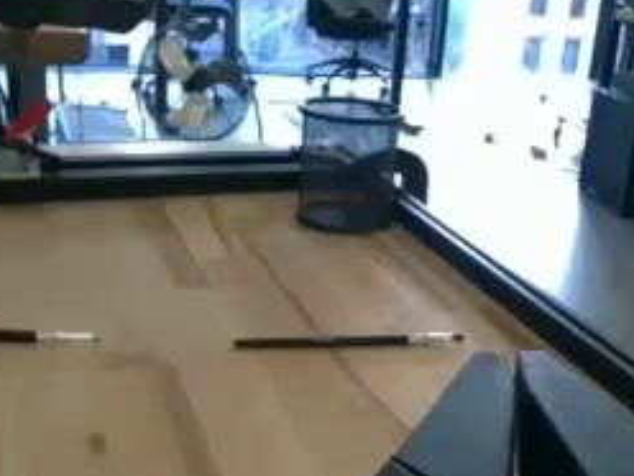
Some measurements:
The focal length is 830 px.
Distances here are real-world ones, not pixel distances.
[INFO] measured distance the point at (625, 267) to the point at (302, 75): 2246 millimetres
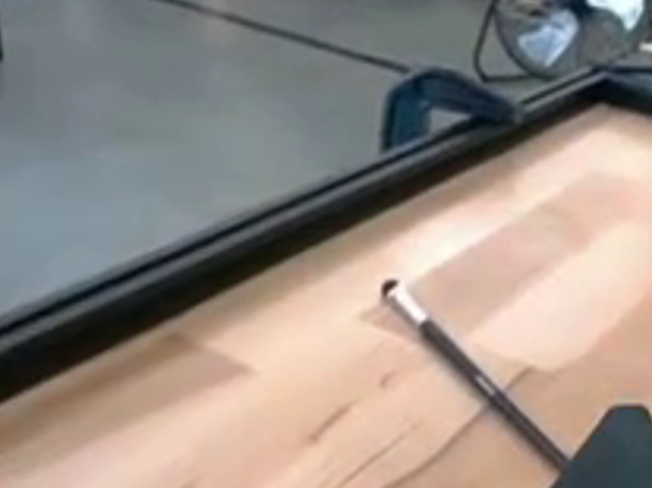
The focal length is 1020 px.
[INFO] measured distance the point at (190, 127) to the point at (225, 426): 2510 millimetres
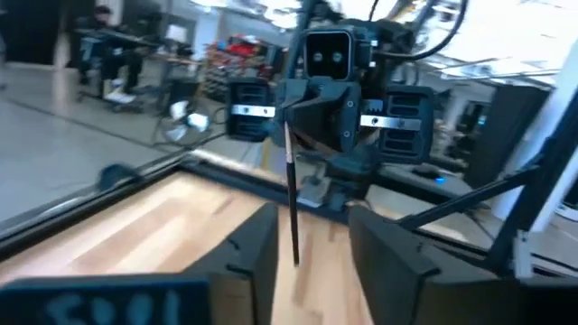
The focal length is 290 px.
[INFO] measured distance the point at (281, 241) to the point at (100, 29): 4384 millimetres
